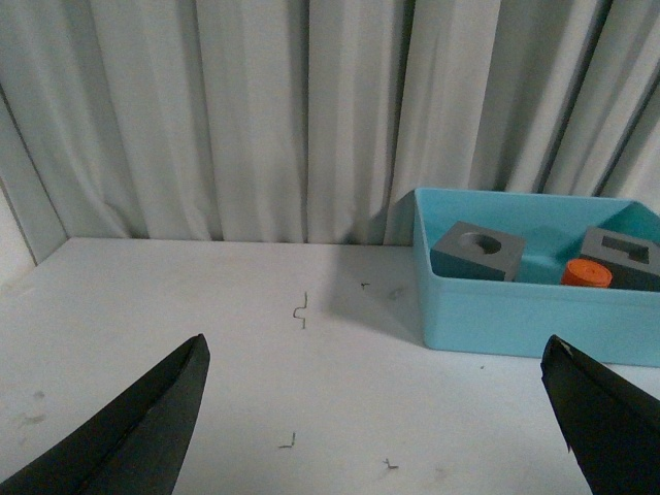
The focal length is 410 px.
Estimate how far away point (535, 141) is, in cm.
55.9
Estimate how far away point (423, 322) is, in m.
0.47
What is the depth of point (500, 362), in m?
0.45
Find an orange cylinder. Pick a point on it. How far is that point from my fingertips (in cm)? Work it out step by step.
Where the fingertips would meet: at (365, 340), depth ≈ 10.2 cm
Orange cylinder: at (587, 272), depth ≈ 45.6 cm
Forward = object depth − fingertip depth = 45.6 − 10.2 = 35.4 cm
Right of the fingertips ≈ 27.9 cm
Down from the fingertips ≈ 0.0 cm
Total distance = √(forward² + right² + down²) = √(35.4² + 27.9² + 0.0²) = 45.1 cm
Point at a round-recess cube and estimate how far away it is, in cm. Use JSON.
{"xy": [476, 251], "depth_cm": 49.5}
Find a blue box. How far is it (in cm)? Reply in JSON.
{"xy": [516, 325], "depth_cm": 42.8}
